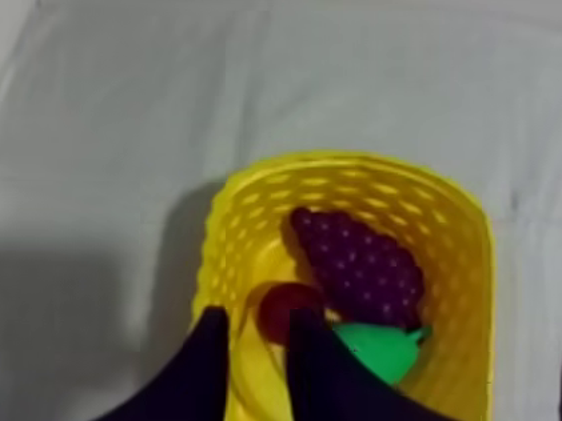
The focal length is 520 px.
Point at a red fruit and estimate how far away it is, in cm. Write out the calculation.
Location: (272, 307)
Edges: (260, 330), (314, 288)
Apparent size = sqrt((314 - 260)^2 + (330 - 288)^2) = 68 px
True size: about 5.2 cm
Depth = focal length * true size / apparent size = 520 * 5.2 / 68 = 39.8 cm
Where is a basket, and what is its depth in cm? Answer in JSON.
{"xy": [410, 204], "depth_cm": 36.9}
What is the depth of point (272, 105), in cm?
47.5
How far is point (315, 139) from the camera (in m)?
0.460
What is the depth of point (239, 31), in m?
0.505
